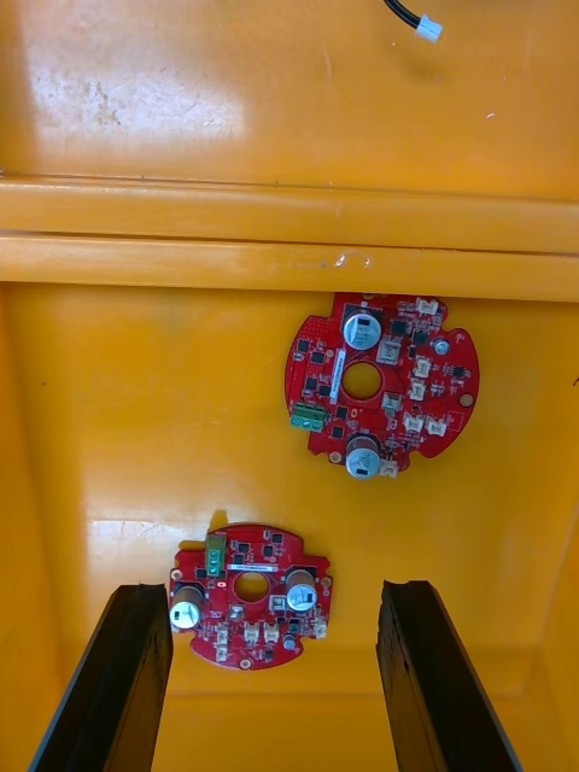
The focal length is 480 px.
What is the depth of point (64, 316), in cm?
22.4
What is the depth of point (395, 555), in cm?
26.9
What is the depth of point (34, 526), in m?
0.255
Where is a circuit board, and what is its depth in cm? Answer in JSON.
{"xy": [210, 596], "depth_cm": 26.5}
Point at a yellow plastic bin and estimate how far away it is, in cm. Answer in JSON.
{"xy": [145, 333], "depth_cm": 22.7}
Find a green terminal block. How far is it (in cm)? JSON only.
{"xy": [302, 416], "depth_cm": 22.5}
